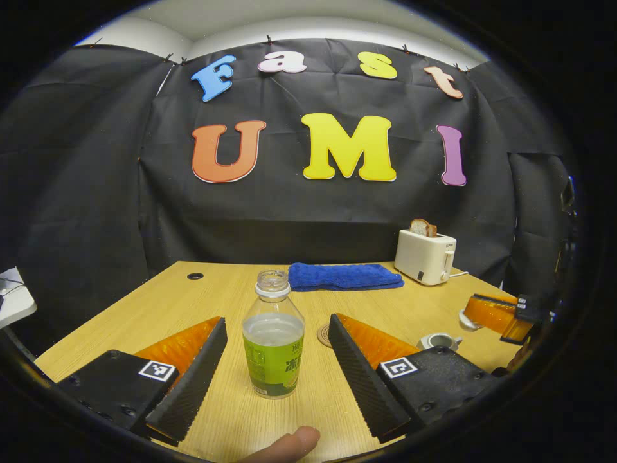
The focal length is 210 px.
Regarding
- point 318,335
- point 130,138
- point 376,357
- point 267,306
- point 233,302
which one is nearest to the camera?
point 376,357

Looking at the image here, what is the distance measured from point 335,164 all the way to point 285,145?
0.181 metres

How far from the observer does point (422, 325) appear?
32.0 cm

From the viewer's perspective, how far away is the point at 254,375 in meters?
0.153

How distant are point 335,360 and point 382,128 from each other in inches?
30.92

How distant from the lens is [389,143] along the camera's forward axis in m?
0.649

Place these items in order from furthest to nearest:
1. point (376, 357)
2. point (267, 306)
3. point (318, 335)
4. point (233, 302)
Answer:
point (233, 302), point (318, 335), point (267, 306), point (376, 357)

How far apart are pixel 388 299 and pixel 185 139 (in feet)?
2.943

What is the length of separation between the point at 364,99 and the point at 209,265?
0.906m

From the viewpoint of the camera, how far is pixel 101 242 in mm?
426

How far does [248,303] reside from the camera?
0.399 meters

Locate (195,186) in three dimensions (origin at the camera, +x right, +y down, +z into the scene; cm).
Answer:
(-39.4, -18.8, 63.5)

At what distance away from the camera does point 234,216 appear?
25.64 inches

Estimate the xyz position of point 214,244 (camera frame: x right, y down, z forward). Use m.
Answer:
(-0.328, 0.053, 0.670)

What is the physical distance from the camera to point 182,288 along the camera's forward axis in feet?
1.409

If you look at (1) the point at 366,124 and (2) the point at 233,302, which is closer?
(2) the point at 233,302

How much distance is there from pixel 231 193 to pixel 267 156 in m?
0.189

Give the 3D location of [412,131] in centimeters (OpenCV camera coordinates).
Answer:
(42.7, -43.9, 64.7)

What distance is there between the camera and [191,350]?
0.271 ft

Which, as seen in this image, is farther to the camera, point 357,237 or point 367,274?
point 357,237

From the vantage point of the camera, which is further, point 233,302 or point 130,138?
point 130,138

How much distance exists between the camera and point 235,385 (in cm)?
17.2

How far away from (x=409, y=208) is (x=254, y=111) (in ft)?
2.270
